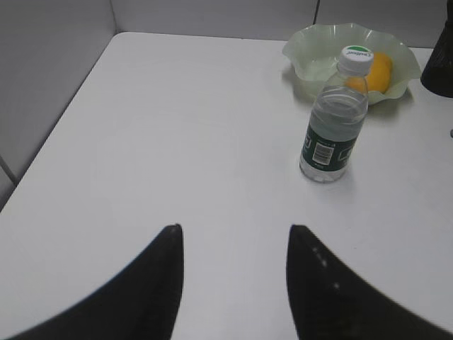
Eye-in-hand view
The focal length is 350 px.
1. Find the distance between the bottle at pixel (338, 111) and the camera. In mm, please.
375 mm
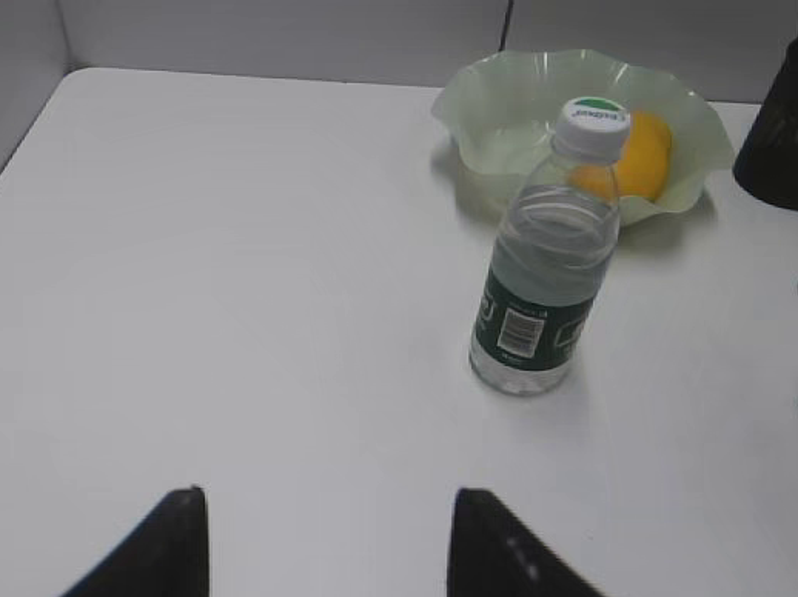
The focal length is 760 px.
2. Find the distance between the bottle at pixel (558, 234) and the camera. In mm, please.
372 mm
